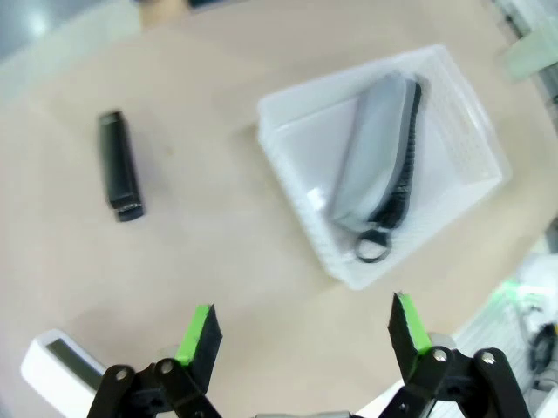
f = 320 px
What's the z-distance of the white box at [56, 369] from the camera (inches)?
approx. 8.7in
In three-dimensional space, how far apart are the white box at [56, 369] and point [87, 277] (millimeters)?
approx. 115mm
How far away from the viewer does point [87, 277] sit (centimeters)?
approx. 30.8cm
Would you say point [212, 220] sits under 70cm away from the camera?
yes
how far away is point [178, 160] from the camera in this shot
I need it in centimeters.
approx. 34.8cm
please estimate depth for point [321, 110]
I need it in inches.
approx. 15.4in
